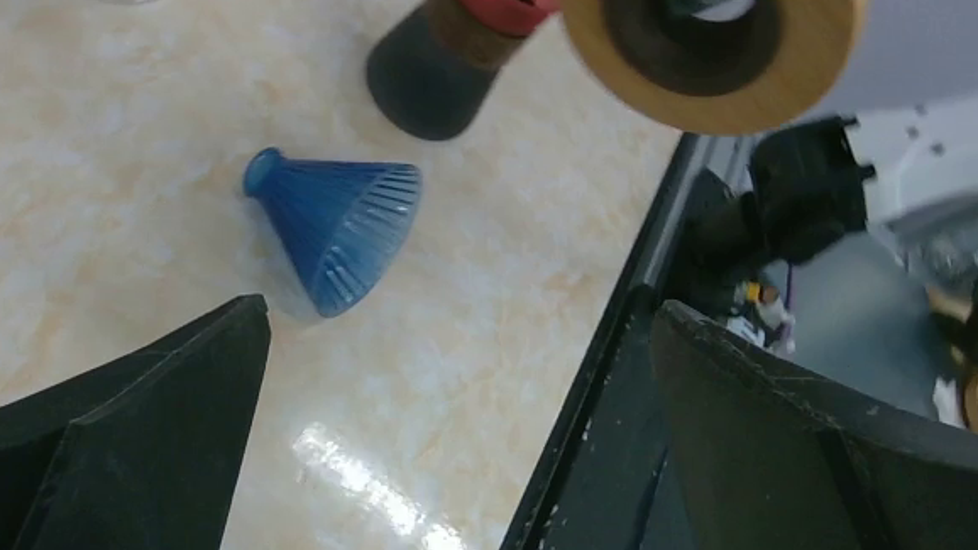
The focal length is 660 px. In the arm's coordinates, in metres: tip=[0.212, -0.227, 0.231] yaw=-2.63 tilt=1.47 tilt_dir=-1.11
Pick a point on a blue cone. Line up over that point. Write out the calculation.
Blue cone: pixel (342, 215)
Spot straight below the gripper: (238, 496)
Gap right in the picture: about 0.014 m
Gap up in the picture: about 0.121 m
Picture right, in the arm's axes = (cos(yaw), sin(yaw)) = (cos(-2.63), sin(-2.63)) = (-0.872, -0.490)
Picture up, in the arm's axes = (-sin(yaw), cos(yaw)) = (0.490, -0.872)
Move = gap right * picture right + gap up * picture up = 0.014 * (-0.872, -0.490) + 0.121 * (0.490, -0.872) = (0.047, -0.112) m
Goal = tip + move = (0.212, -0.227) + (0.047, -0.112) = (0.259, -0.339) m
Length of the move = sqrt(0.047^2 + (-0.112)^2) = 0.121 m
Lined up already (within 0.02 m)? 0.121 >= 0.02, so no
